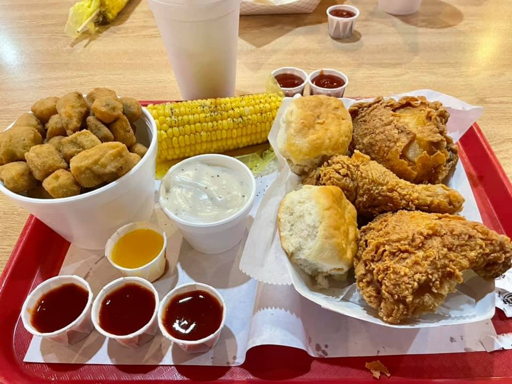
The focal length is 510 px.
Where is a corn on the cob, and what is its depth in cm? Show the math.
Position in the image: (213, 124)
Edge pixels: (159, 134), (276, 112)
Apparent size = √((276 - 159)² + (134 - 112)²) = 119 px
Real size ≈ 12.5 cm
Distance = focal length · real size / apparent size = 510 · 12.5 / 119 = 53.6 cm
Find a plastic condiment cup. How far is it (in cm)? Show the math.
Position in the image: (216, 229)
Edge pixels: (210, 253), (215, 153)
Apparent size = √((215 - 210)² + (253 - 153)²) = 100 px
Real size ≈ 8.6 cm
Distance = focal length · real size / apparent size = 510 · 8.6 / 100 = 43.9 cm
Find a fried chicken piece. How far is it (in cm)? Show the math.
Position in the image: (381, 188)
Edge pixels: (311, 172), (461, 207)
Apparent size = √((461 - 311)² + (207 - 172)²) = 154 px
Real size ≈ 12.4 cm
Distance = focal length · real size / apparent size = 510 · 12.4 / 154 = 41.1 cm
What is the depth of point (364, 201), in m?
0.41
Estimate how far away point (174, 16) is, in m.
0.49
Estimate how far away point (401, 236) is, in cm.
36.8
